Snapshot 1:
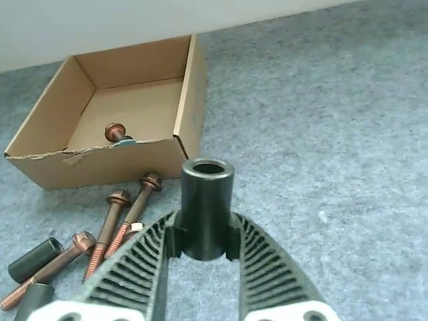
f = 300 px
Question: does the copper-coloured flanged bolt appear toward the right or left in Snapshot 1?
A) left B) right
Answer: A

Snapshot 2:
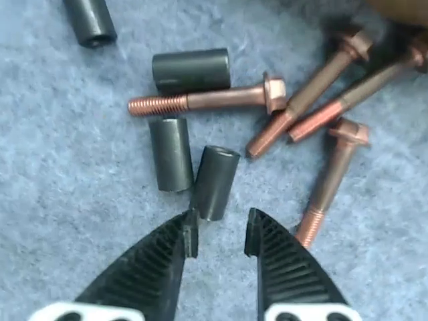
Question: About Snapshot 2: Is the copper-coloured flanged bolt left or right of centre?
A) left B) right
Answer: B

